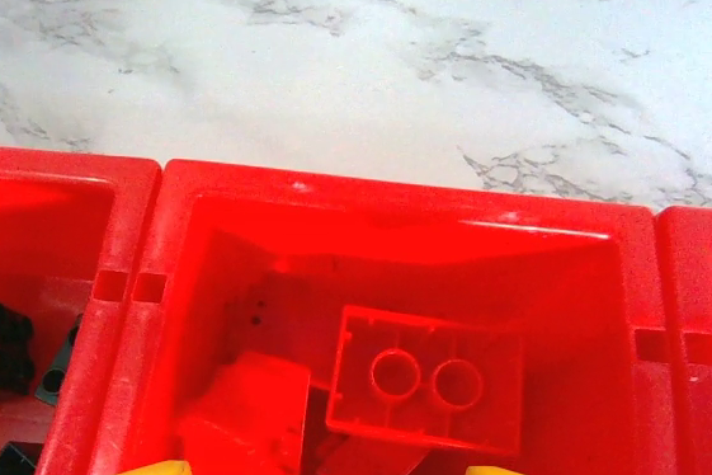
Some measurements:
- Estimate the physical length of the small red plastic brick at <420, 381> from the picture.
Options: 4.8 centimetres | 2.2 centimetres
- 4.8 centimetres
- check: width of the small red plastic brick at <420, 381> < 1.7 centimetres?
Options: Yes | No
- No
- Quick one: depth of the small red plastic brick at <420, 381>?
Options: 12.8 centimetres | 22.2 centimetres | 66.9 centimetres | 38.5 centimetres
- 12.8 centimetres
